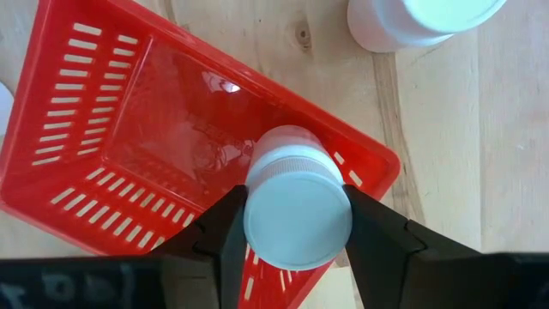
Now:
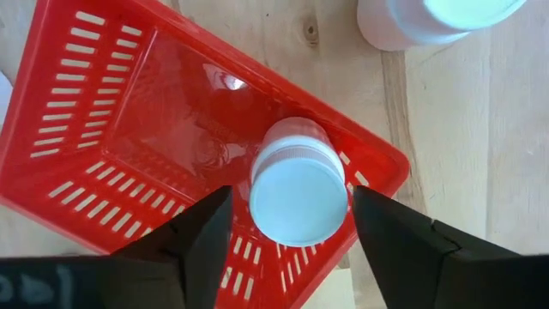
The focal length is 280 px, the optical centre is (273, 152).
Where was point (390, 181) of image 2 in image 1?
[382, 181]
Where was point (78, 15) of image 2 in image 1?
[75, 26]
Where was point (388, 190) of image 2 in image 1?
[379, 189]
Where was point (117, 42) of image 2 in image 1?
[114, 51]
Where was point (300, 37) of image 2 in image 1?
[293, 41]
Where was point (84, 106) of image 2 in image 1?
[83, 114]
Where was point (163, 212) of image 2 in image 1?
[163, 216]
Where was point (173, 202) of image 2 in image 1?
[173, 205]
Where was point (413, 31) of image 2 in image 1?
[400, 34]
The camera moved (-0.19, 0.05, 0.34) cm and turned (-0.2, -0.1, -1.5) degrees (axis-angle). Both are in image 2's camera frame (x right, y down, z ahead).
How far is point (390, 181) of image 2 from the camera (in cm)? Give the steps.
Same point in image 1: (382, 181)
Lens distortion: small
Corrected for the turn = (382, 181) rotated by (0.2, 0.1, 1.5) degrees = (382, 183)
Parallax in x = 382 − 390 = -8 px, too small to triangulate
Estimated depth ≈ 11.2 cm
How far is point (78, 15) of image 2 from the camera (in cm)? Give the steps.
Same point in image 1: (75, 26)
Lens distortion: small
Corrected for the turn = (75, 26) rotated by (0.2, 0.1, 1.5) degrees = (79, 20)
Parallax in y = 20 − 15 = 5 px, too small to triangulate
Estimated depth ≈ 11.4 cm
